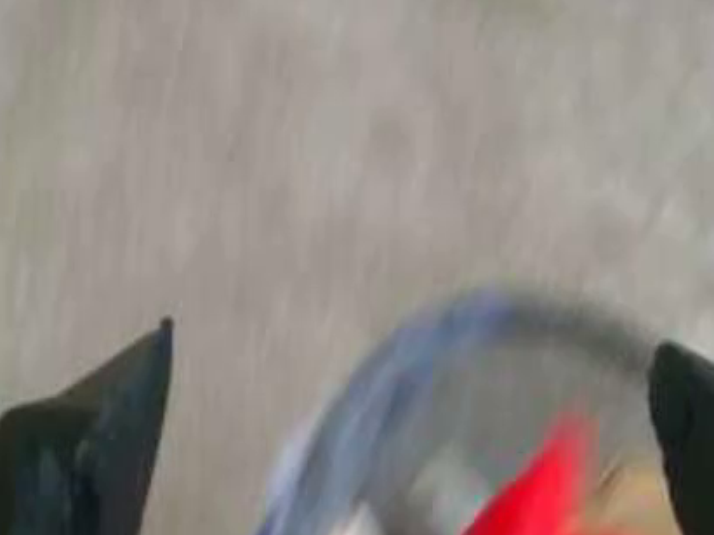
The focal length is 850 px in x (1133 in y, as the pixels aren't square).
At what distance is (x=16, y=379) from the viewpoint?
517 millimetres

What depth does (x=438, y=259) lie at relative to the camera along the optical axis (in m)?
0.714

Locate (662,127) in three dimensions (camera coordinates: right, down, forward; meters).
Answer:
(0.333, -0.112, 0.937)

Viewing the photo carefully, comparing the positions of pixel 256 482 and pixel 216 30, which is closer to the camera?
pixel 256 482

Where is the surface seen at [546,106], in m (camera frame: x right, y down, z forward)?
(0.193, -0.121, 0.879)

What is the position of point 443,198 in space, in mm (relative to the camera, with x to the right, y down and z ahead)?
(77, -44, 753)

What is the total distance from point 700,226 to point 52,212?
2.058 ft

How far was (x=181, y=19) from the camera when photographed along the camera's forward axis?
75.1 cm

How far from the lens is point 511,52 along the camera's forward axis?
90.7cm

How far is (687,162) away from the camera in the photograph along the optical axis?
3.013 ft

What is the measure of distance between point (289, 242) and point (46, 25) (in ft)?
0.779

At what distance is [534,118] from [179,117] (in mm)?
364

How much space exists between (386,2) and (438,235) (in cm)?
23.1

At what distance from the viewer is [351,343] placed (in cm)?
62.9

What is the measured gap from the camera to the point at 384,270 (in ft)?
2.246

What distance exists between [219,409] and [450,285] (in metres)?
0.216

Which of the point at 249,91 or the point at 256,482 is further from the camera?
the point at 249,91

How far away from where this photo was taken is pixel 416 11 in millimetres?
882

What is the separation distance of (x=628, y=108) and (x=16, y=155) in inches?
24.79

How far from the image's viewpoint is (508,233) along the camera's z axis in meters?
0.759
